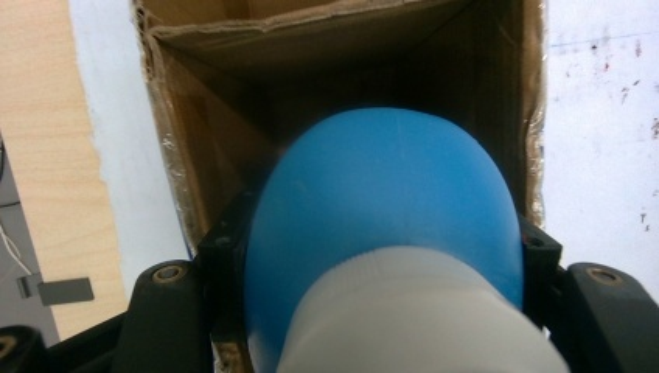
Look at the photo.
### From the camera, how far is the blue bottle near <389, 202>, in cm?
6.9 centimetres

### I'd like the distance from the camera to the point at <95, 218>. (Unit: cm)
28.3 centimetres

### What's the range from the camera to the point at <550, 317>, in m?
0.075 metres

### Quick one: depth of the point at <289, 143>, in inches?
9.9 inches

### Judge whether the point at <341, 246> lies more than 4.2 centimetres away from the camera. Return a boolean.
True

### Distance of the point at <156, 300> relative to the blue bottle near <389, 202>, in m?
0.048 metres

